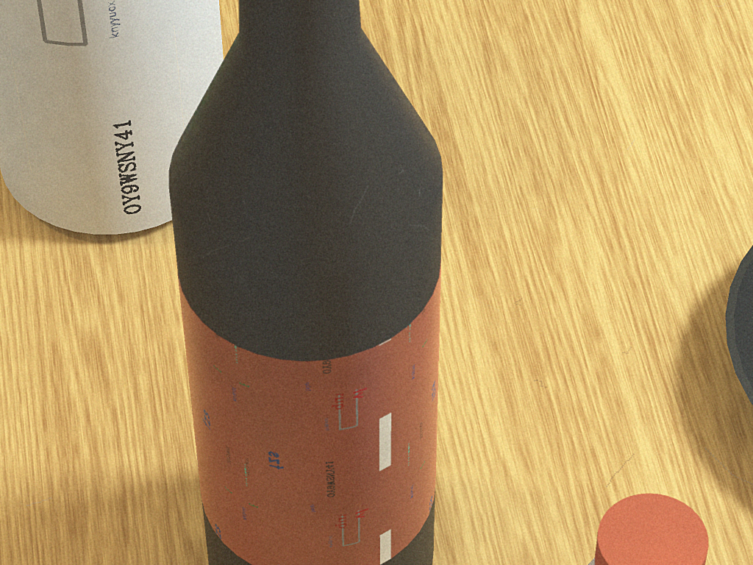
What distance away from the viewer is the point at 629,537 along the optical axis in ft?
2.07

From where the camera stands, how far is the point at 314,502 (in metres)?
0.70

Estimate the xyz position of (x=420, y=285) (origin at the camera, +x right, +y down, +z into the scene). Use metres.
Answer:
(0.012, 0.001, 0.651)

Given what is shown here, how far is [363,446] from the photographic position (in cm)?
68.5

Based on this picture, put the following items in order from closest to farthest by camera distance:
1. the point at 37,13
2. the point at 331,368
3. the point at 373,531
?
1. the point at 331,368
2. the point at 373,531
3. the point at 37,13

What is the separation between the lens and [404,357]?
0.67m

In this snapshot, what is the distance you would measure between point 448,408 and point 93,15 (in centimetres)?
18.5

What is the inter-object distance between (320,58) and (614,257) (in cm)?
30.2

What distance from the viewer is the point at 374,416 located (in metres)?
0.68

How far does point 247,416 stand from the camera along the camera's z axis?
67.5 centimetres

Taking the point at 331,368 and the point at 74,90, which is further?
the point at 74,90

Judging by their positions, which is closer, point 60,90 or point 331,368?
point 331,368

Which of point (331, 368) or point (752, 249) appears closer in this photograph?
point (331, 368)

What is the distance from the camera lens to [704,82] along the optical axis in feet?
3.06

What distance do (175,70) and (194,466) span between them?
0.457ft

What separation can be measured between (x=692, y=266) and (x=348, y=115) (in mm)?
294

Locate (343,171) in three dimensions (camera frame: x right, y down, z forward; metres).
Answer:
(-0.009, -0.029, 0.610)

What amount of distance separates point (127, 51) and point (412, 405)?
0.19 metres

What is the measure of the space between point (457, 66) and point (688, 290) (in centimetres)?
14.4

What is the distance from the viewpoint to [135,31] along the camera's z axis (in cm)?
79.9

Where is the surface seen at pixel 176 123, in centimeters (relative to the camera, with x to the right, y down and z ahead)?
(-7.2, -5.7, 84.3)

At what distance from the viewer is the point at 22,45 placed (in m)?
0.81

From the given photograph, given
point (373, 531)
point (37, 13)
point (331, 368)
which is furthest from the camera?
point (37, 13)
